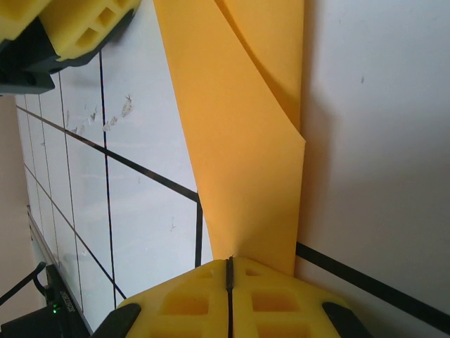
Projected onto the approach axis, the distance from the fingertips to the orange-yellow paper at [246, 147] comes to 0.7 cm.
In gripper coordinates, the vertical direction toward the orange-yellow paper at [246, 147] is up.
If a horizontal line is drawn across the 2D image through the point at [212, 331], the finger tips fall above it.
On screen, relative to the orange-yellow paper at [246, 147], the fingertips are lower.
